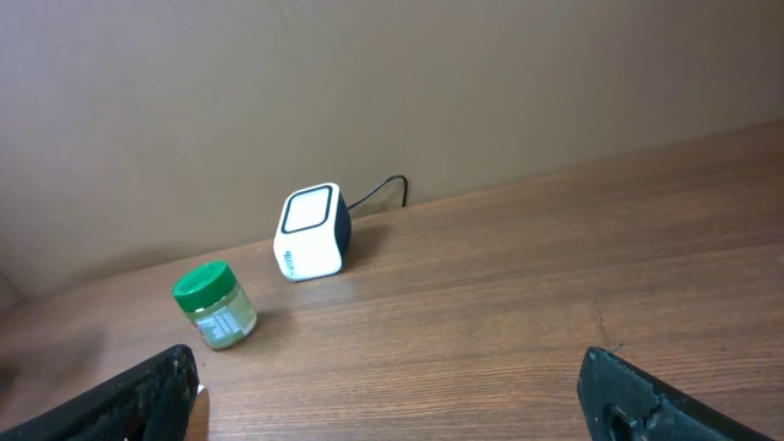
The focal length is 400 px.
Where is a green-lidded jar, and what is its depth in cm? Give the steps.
Location: (208, 293)
Edges: (193, 268), (237, 341)
Size in the image = √((237 - 193)² + (341 - 268)²) = 85 px
Physical size ≈ 9.8 cm
Depth = focal length · physical size / size in the image = 400 · 9.8 / 85 = 46.1 cm
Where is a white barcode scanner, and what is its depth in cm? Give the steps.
Location: (314, 226)
Edges: (274, 242), (351, 223)
Size in the image = √((351 - 274)² + (242 - 223)²) = 79 px
Physical size ≈ 10.9 cm
Depth = focal length · physical size / size in the image = 400 · 10.9 / 79 = 55.2 cm
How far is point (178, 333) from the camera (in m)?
0.520
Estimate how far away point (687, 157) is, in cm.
50.4
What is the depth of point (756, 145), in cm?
48.0
